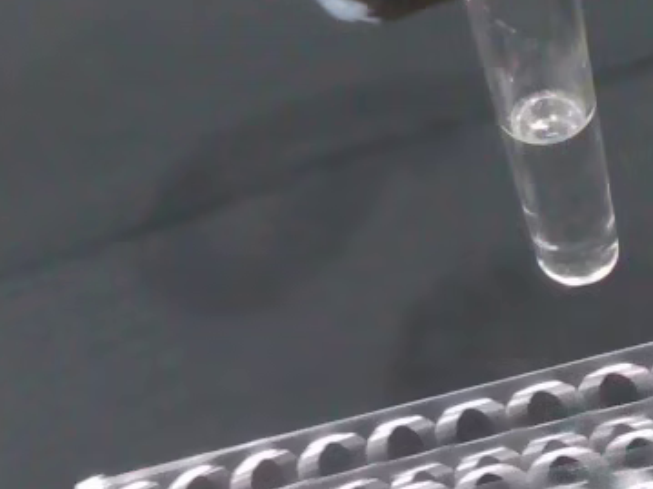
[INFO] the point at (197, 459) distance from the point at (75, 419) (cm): 11
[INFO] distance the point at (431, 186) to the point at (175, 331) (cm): 14
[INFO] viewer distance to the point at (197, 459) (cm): 41
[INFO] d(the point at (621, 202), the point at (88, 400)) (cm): 25
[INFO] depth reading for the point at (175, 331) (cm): 51
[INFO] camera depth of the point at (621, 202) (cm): 49
